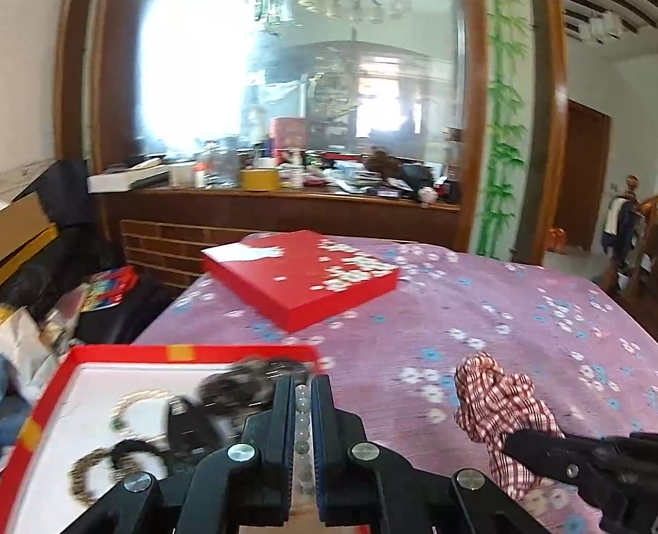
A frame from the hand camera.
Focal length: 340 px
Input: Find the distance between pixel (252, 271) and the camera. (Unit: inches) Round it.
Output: 19
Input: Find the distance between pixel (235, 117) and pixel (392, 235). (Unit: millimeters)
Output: 659
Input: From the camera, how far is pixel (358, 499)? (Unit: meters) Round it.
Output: 0.06
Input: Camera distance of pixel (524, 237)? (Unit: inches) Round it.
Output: 37
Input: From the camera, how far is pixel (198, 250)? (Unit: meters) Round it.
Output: 0.97
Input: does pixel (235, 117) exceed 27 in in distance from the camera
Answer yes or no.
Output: Yes.
